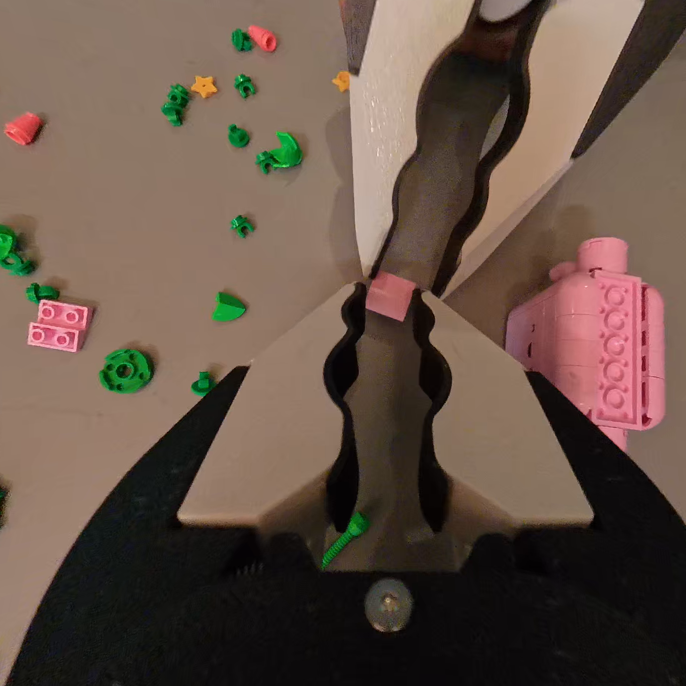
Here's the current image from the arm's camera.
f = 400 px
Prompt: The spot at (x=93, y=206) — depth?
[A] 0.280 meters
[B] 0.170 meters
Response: B

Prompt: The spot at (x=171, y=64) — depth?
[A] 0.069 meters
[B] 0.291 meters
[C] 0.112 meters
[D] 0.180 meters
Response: D

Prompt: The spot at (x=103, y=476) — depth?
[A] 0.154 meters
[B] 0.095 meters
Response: A

